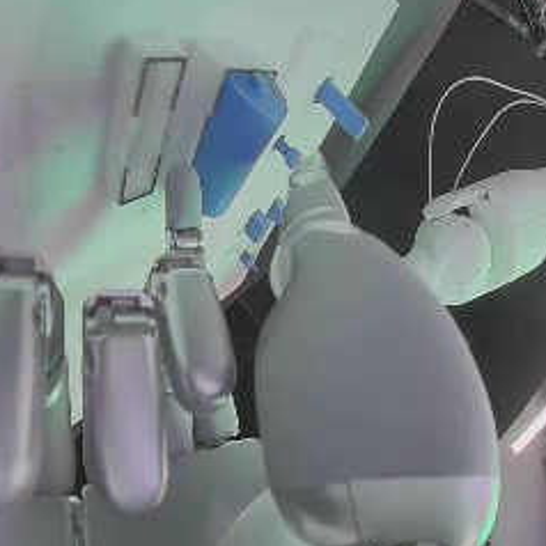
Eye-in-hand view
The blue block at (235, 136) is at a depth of 5 in.
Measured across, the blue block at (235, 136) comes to 1 in.
